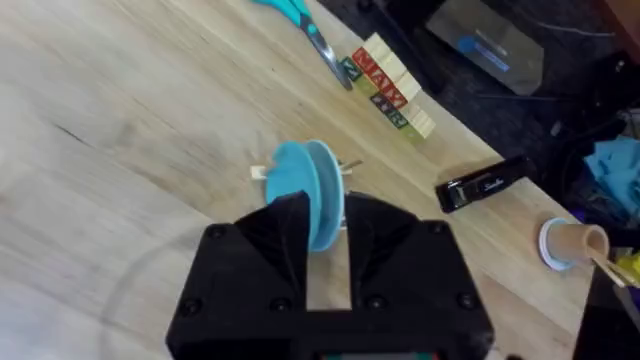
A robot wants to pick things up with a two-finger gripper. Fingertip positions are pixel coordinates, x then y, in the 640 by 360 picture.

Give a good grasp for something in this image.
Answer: [[486, 160], [500, 197]]

